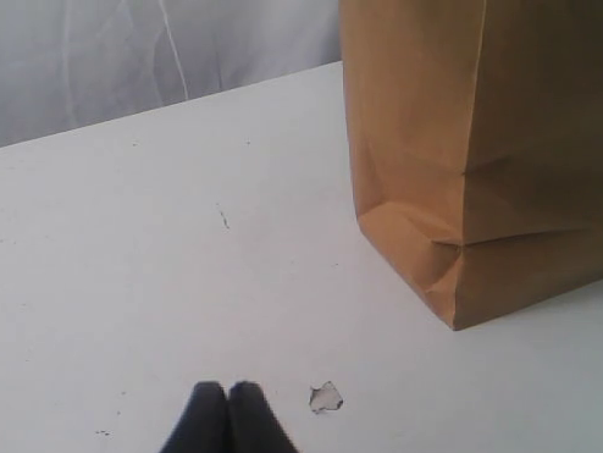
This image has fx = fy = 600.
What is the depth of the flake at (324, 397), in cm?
37.5
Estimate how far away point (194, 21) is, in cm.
77.0
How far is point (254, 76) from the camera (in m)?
0.83
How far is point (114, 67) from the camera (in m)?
0.79
